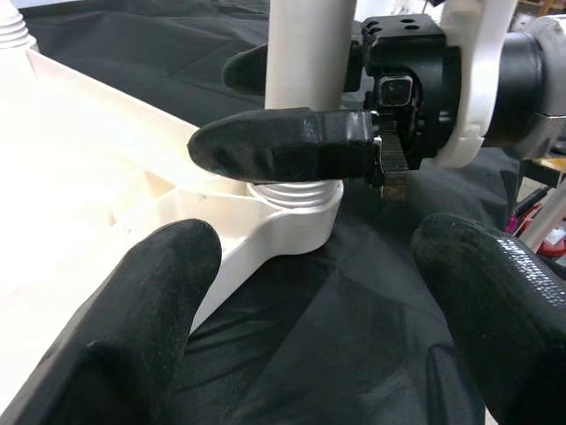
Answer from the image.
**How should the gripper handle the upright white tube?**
It should hold the tube firmly from both sides and keep it upright and in line with the threaded part below it.

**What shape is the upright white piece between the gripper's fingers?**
It is a round, straight cylinder, like a tube.

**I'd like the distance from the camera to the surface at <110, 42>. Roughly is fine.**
16 inches

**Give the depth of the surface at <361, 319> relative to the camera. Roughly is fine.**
7 inches

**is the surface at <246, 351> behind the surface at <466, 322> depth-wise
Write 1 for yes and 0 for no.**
1

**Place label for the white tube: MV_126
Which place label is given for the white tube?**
The white tube's place label is MV_126.

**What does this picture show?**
A black robotic gripper is around a white tube standing at the threaded corner of a white plastic piece, which rests on black fabric, with the dark fingers of another gripper in the foreground.

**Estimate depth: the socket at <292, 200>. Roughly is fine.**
7 inches

